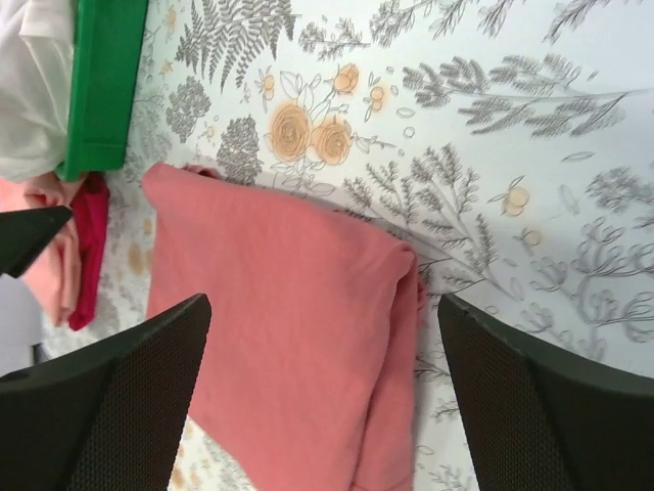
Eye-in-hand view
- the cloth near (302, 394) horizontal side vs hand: Left
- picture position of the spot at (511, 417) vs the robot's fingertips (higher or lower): Lower
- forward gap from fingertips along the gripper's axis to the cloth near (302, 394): 1 centimetre
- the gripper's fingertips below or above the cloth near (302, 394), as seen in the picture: Above
